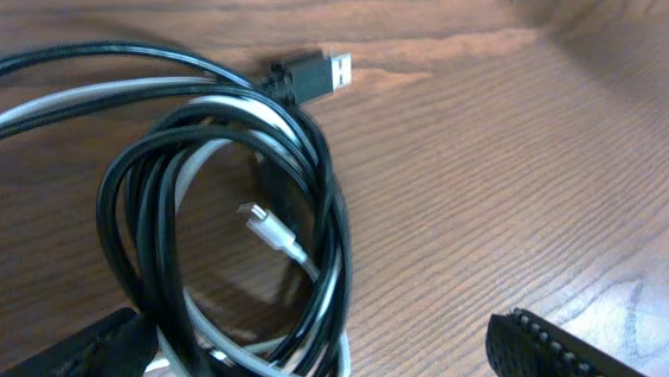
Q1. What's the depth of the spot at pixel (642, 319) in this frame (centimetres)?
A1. roughly 26.3 cm

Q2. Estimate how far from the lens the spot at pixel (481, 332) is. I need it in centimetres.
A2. roughly 19.9 cm

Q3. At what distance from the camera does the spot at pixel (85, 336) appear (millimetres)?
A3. roughly 76 mm

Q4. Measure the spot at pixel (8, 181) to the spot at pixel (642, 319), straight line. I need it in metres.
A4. roughly 0.360 m

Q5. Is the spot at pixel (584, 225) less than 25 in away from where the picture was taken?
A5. yep

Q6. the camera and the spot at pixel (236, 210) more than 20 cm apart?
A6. nope

